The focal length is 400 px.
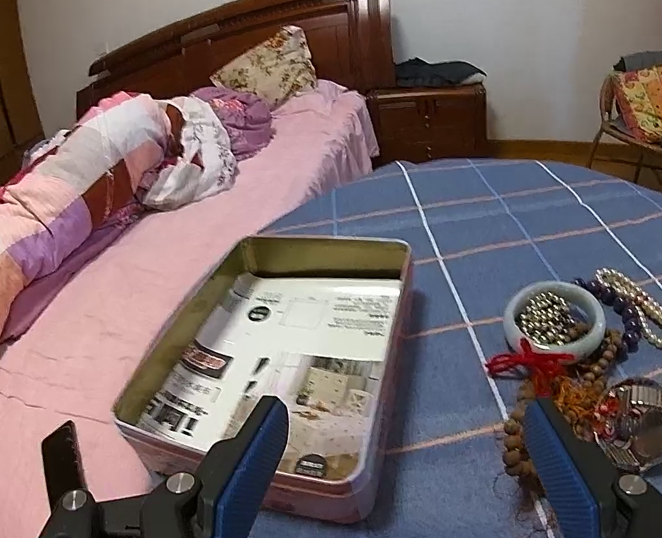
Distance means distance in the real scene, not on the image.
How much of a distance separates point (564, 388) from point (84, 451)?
0.536 m

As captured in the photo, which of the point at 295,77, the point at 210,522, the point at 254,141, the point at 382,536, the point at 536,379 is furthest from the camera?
the point at 295,77

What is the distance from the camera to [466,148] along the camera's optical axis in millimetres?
1702

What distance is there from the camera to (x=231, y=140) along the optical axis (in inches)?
46.78

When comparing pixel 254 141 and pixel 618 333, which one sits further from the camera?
pixel 254 141

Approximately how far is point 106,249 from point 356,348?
860 millimetres

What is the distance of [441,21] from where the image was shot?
1716 mm

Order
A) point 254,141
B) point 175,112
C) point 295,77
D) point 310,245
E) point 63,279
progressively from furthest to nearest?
1. point 295,77
2. point 254,141
3. point 175,112
4. point 63,279
5. point 310,245

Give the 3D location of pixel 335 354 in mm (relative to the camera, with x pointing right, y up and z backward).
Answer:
(2, -59, -274)

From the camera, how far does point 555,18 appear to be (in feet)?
5.047

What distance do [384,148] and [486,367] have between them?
1674 millimetres

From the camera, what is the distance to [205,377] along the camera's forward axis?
0.865 ft

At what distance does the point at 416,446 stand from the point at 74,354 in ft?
2.045

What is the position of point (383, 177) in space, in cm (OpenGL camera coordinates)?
(6.3, 11.4, -48.7)

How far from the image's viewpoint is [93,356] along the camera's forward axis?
0.563 metres

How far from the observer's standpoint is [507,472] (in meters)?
0.170

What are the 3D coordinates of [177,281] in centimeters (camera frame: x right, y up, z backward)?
(-28.0, -1.9, -68.9)

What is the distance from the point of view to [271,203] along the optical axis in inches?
35.21

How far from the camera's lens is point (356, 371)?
25.8 centimetres

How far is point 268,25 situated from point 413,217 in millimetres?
1808

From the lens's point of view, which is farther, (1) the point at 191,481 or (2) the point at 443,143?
(2) the point at 443,143

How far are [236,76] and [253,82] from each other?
4.74 inches

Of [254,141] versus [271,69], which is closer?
[254,141]
